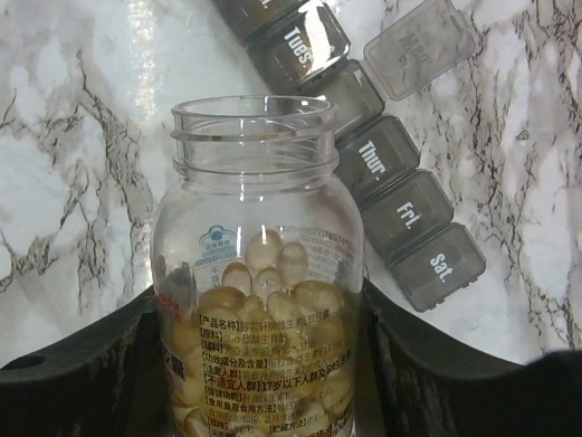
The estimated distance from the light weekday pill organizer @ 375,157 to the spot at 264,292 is 11.7cm.
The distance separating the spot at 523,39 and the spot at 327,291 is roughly 18.5cm.
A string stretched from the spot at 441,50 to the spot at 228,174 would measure 16.5cm.
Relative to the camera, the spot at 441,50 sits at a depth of 20.9cm.
